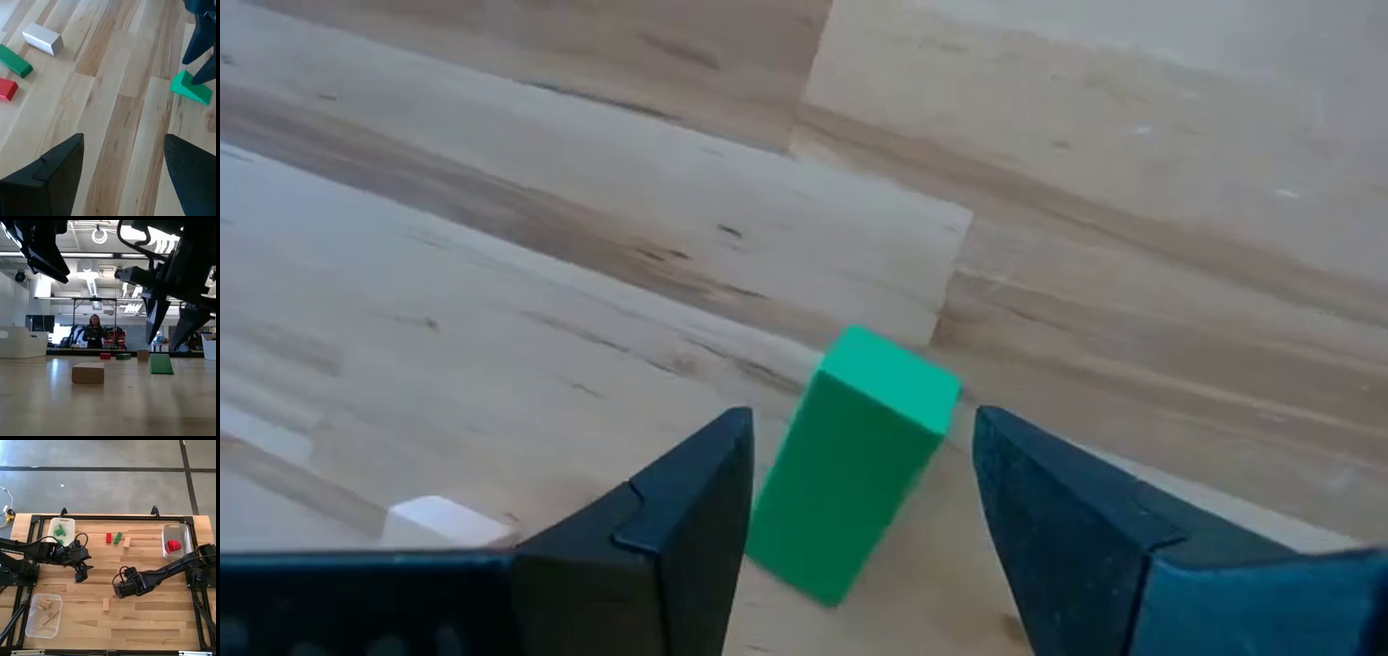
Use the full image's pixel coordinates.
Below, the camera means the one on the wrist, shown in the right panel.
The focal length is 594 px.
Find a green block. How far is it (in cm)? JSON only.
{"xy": [856, 461], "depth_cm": 13.0}
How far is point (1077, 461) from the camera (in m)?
0.08
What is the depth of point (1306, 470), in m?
0.13
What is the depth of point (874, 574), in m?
0.15
